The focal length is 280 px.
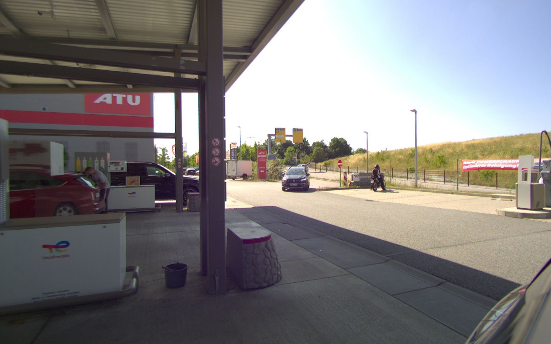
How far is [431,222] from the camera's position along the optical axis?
781 centimetres

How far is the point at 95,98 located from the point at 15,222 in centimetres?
2760

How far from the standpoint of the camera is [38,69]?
3380 millimetres

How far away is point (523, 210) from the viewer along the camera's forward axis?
8.63m

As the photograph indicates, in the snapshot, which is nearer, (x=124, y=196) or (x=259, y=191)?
(x=124, y=196)

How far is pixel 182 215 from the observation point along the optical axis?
9271 millimetres

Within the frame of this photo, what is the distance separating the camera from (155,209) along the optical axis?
9635mm

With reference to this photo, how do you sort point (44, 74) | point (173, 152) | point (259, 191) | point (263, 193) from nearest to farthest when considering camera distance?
point (44, 74) → point (263, 193) → point (259, 191) → point (173, 152)

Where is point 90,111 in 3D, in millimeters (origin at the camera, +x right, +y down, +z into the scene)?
(-16625, -5037, 26134)

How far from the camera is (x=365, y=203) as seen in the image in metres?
12.5

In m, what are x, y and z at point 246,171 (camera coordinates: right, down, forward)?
(-3.15, 0.33, 35.52)

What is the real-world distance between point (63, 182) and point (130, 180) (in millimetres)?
2857

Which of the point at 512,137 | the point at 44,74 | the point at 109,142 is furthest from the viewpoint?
the point at 512,137

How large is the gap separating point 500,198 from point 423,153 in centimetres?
3941

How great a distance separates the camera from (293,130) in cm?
5998

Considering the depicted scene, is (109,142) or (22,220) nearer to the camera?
(22,220)

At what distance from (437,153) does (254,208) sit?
4368cm

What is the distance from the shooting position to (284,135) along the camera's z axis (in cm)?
5930

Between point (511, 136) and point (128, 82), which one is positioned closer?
point (128, 82)

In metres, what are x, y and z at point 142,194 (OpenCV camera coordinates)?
(-4.41, 0.83, 9.68)

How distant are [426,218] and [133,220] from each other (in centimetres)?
855

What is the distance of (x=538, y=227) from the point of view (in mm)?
7127

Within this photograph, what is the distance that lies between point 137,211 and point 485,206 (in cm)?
1259
